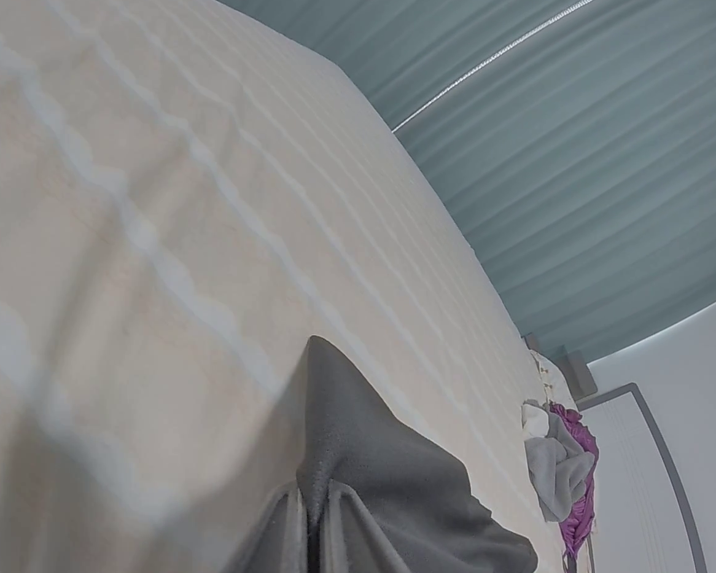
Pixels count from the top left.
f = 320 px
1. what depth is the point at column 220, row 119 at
22.7 cm
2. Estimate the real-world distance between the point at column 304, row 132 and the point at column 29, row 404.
37.5 cm
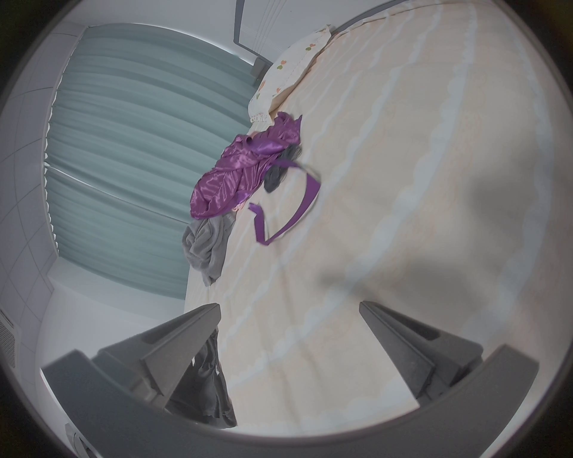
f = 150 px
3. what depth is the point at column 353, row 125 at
14.3 cm
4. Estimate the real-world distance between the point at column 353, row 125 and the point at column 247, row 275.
25.2 cm
